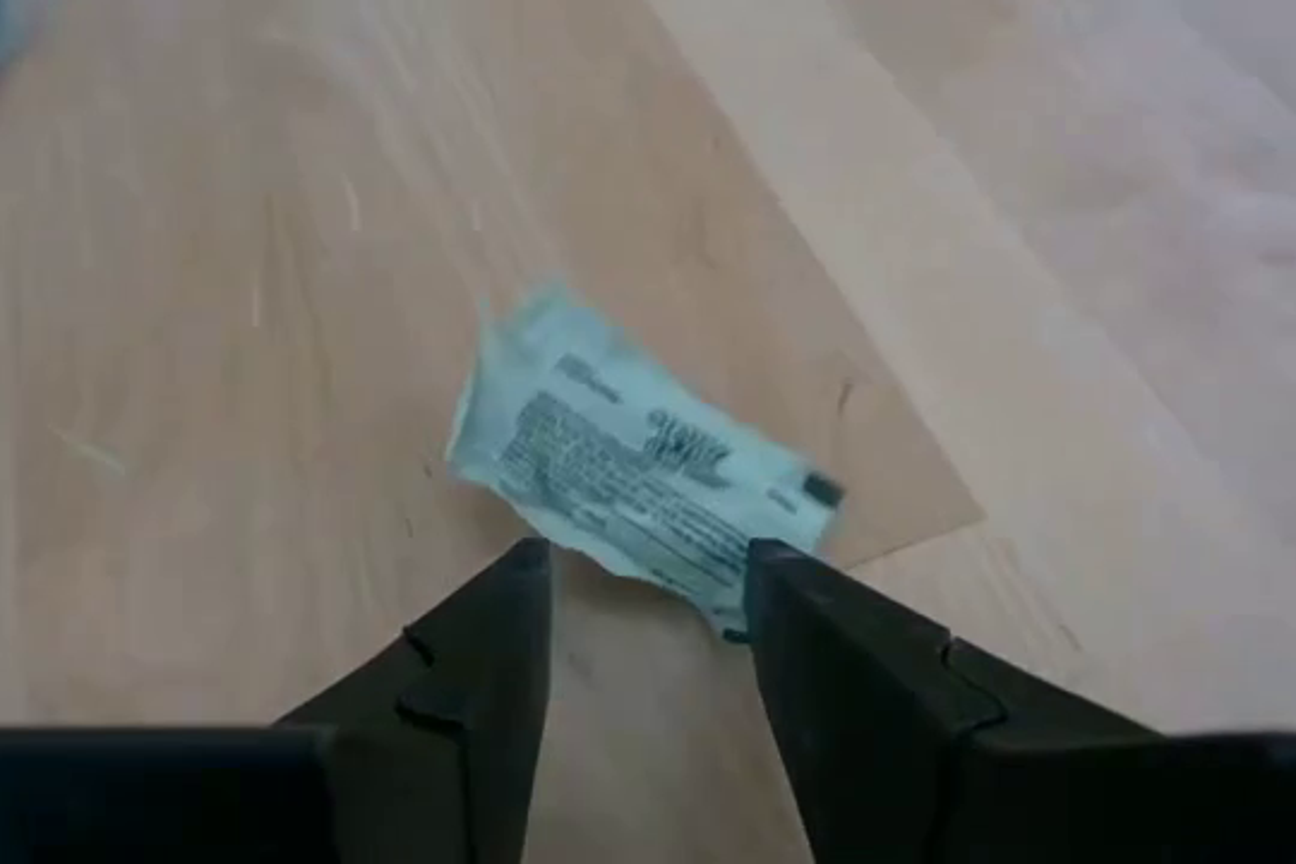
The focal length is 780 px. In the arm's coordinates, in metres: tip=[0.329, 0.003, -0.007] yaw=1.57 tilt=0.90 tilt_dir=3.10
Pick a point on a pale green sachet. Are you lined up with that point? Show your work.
Pale green sachet: at (649, 483)
Going straight down, the gripper lands at: (647, 569)
Error right in the image ~ 0.000 m
Error up in the image ~ 0.011 m
Image right, in the arm's axes = (cos(yaw), sin(yaw)) = (cos(1.57), sin(1.57)) = (0.001, 1.000)
Image up, in the arm's axes = (-sin(yaw), cos(yaw)) = (-1.000, 0.001)
Move = error right * image right + error up * image up = 0.000 * (0.001, 1.000) + 0.011 * (-1.000, 0.001) = (-0.011, 0.000) m
Target = tip + move = (0.329, 0.003) + (-0.011, 0.000) = (0.318, 0.003) m
Distance to move = sqrt((-0.011)**2 + 0.000**2) = 0.011 m
Lined up (within 0.02 m)? 0.011 < 0.02, so yes
